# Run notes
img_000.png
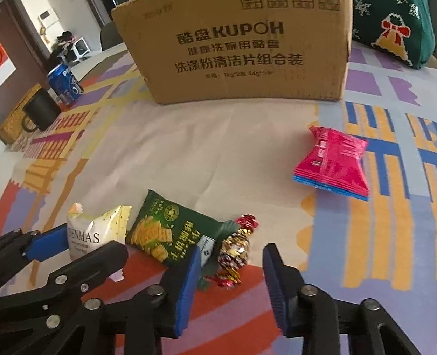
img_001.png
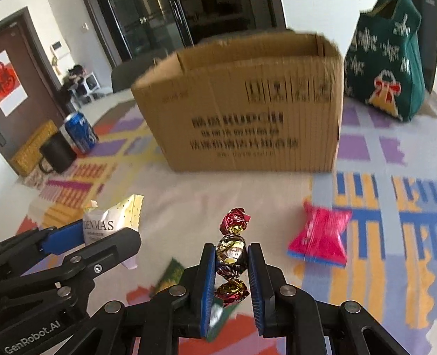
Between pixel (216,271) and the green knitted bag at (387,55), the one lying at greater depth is the green knitted bag at (387,55).
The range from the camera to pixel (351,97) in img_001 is 36 centimeters.
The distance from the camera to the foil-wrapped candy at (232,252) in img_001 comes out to 10 centimeters.
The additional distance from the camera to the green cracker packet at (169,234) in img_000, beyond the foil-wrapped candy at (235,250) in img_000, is 3 centimeters.
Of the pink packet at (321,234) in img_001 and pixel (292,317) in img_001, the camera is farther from the pink packet at (321,234) in img_001.
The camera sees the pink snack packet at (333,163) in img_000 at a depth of 13 centimeters.
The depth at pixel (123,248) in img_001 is 11 centimeters.
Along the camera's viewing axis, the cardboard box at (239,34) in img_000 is 17 centimeters out.
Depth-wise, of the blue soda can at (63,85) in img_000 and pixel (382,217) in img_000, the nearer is pixel (382,217) in img_000.
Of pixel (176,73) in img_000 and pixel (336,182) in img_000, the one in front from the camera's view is pixel (336,182) in img_000.
